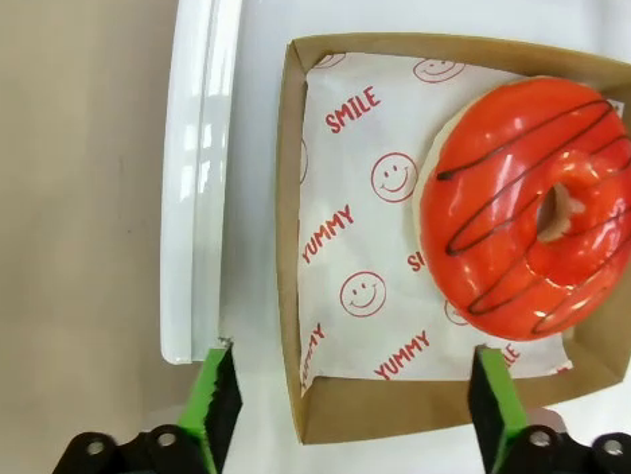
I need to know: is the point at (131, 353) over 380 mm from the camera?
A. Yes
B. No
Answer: B.
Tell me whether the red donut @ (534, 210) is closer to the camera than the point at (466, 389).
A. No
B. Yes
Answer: B.
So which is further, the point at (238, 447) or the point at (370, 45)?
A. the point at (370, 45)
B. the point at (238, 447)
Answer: B.
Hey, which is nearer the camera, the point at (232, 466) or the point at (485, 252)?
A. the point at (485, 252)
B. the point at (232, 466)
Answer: A.
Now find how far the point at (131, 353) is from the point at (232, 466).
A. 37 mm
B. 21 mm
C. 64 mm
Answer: C.
